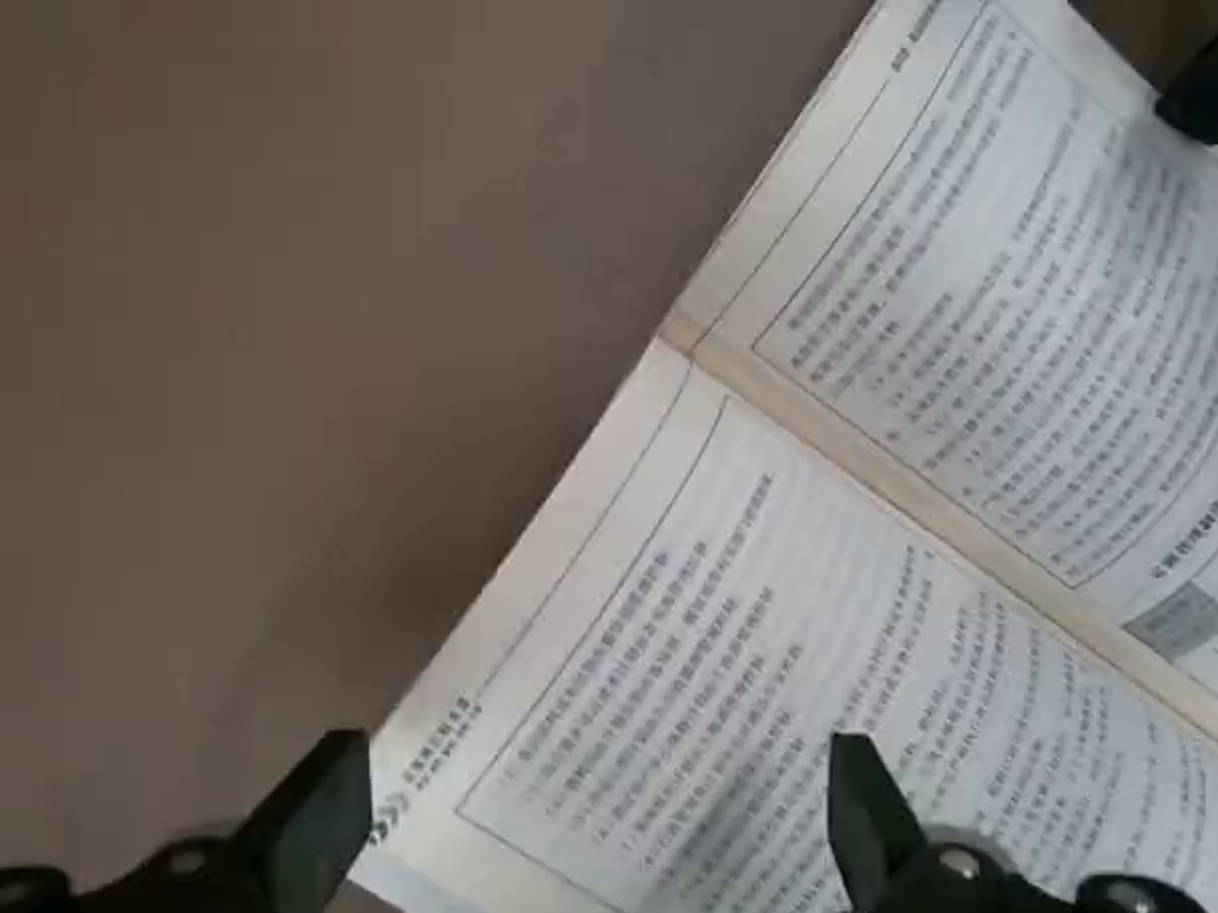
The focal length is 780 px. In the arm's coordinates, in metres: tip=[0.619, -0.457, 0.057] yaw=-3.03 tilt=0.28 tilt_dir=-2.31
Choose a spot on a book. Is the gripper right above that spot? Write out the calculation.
Book: at (930, 482)
Going straight down, the gripper lands at: (591, 720)
Offset right in the image ≈ 0.095 m
Offset up in the image ≈ 0.057 m
Image right, in the arm's axes = (cos(yaw), sin(yaw)) = (cos(-3.03), sin(-3.03)) = (-0.994, -0.111)
Image up, in the arm's axes = (-sin(yaw), cos(yaw)) = (0.111, -0.994)
Move = offset right * image right + offset up * image up = 0.095 * (-0.994, -0.111) + 0.057 * (0.111, -0.994) = (-0.088, -0.067) m
Target = tip + move = (0.619, -0.457) + (-0.088, -0.067) = (0.531, -0.524) m
Distance to move = sqrt((-0.088)^2 + (-0.067)^2) = 0.111 m
Lined up (within 0.02 m)? 0.111 >= 0.02, so no
